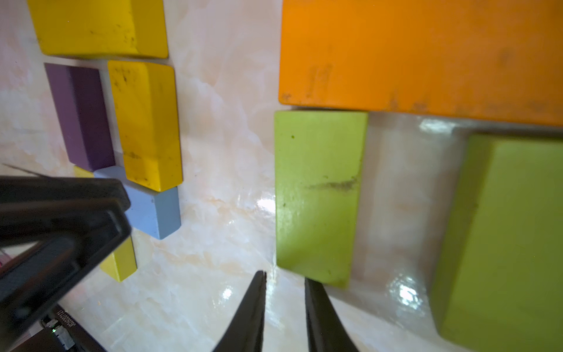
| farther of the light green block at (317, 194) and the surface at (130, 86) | the surface at (130, 86) |
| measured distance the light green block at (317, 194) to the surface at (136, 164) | 0.10 meters |
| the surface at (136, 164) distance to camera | 0.11 meters |
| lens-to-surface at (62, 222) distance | 0.06 meters |
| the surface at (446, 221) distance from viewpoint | 0.07 meters |
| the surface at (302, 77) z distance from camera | 0.06 meters |
